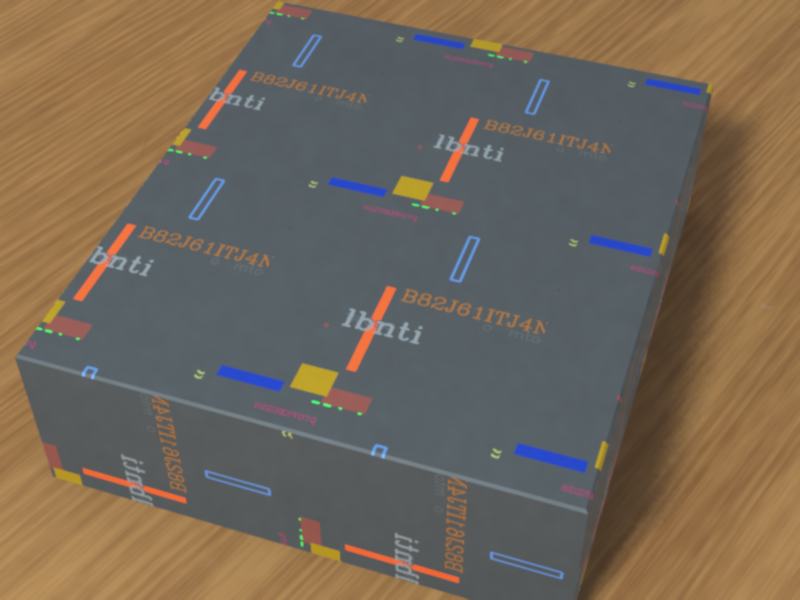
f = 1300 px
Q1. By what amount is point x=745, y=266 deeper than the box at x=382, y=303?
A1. 95 mm

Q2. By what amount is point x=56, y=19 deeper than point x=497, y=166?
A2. 168 mm

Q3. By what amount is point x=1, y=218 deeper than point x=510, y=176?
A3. 75 mm

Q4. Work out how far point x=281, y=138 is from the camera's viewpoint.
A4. 449 mm

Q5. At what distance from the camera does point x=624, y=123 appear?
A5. 454 mm

